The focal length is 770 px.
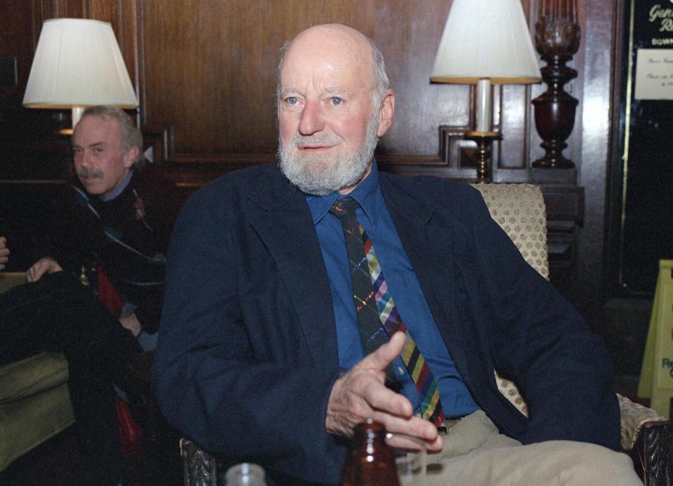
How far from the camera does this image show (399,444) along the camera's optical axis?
2.63 ft

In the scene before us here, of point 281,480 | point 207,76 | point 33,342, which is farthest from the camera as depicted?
point 207,76

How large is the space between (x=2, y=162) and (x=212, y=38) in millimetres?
1251

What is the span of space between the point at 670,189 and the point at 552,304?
199 cm

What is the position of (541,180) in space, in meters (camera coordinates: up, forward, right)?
(0.27, 3.38, 0.90)

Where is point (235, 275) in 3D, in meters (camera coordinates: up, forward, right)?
(-0.07, 1.61, -0.21)

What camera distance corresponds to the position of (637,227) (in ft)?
11.3

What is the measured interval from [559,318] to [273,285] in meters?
0.64

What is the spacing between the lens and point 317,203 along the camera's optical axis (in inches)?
69.1

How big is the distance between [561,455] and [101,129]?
2464mm

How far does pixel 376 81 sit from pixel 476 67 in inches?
39.4

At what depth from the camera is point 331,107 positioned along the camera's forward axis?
1.77 meters

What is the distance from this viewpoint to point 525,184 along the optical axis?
2.18m

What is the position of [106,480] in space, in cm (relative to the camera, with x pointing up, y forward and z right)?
(-82, 266, -79)

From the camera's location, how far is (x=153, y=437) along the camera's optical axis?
6.81 ft

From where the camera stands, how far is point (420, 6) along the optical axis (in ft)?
11.3

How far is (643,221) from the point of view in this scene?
3453 mm

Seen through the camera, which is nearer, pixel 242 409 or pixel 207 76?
pixel 242 409

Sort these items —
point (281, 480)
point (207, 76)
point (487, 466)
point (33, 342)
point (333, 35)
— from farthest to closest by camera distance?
1. point (207, 76)
2. point (33, 342)
3. point (333, 35)
4. point (281, 480)
5. point (487, 466)

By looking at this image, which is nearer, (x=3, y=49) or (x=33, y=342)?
(x=33, y=342)

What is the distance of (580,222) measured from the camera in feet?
11.3

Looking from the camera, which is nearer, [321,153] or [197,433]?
[197,433]

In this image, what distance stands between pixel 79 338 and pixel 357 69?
1.48m
